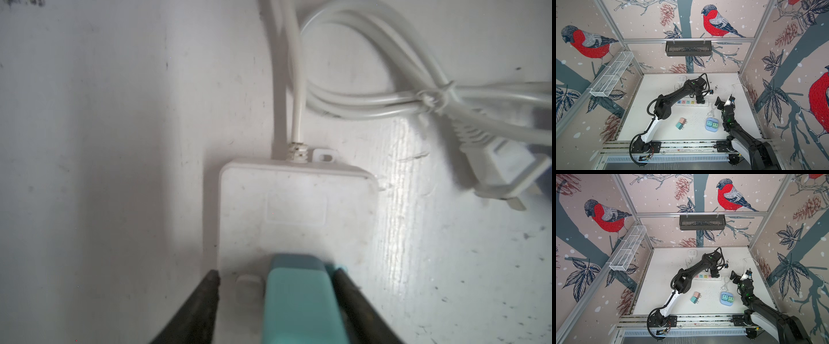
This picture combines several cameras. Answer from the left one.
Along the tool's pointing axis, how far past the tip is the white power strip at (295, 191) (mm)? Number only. 18
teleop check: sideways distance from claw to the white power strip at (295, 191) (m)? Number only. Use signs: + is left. -0.011
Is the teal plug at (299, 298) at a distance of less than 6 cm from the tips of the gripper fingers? yep
